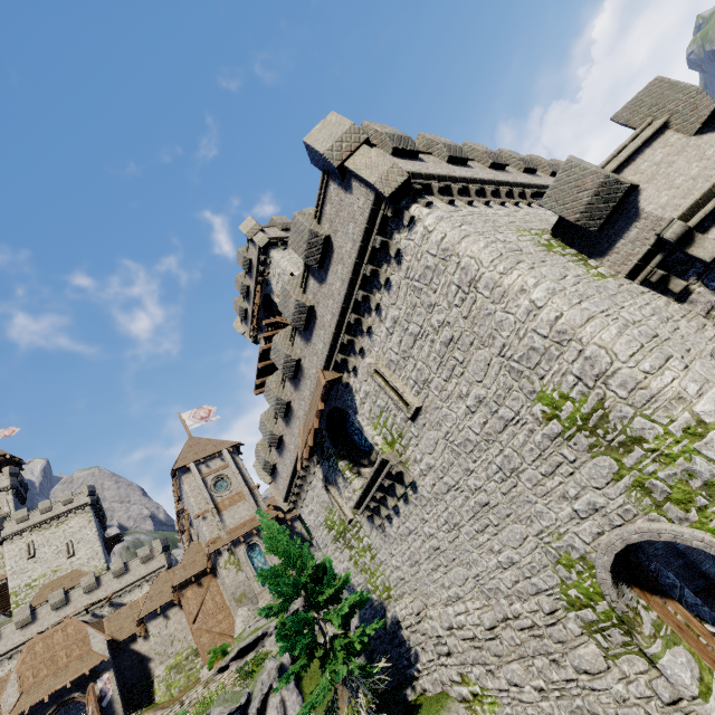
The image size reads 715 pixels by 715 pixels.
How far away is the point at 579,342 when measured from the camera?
7.70m

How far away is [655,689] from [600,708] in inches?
69.6

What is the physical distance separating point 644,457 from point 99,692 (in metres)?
40.3

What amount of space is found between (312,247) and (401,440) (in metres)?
7.72

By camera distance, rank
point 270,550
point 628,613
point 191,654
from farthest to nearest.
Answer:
point 191,654, point 270,550, point 628,613

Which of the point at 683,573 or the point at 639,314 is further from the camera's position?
the point at 683,573

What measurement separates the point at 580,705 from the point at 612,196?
13.5 meters

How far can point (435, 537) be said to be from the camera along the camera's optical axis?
1295 centimetres

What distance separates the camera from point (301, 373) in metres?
16.8

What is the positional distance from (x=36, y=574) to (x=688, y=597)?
6670 centimetres

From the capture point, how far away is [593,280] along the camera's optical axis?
9250mm

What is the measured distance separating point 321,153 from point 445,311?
6.20 meters

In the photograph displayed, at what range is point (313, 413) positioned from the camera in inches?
609

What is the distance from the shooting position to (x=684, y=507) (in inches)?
275

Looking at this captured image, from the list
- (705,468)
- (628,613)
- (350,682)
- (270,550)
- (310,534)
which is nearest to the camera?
(705,468)

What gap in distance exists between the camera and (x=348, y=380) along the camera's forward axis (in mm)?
14703

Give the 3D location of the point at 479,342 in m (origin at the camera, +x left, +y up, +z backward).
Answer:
(-3.26, 0.40, -9.54)

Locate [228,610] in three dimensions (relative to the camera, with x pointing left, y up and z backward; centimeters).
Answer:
(1116, -2188, -3091)

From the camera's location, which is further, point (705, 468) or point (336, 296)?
point (336, 296)

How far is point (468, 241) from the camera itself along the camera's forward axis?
9.29 m

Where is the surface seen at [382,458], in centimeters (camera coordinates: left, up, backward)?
(-93, -373, -1319)

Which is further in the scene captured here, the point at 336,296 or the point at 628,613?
the point at 336,296

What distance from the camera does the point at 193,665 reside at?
29734 millimetres
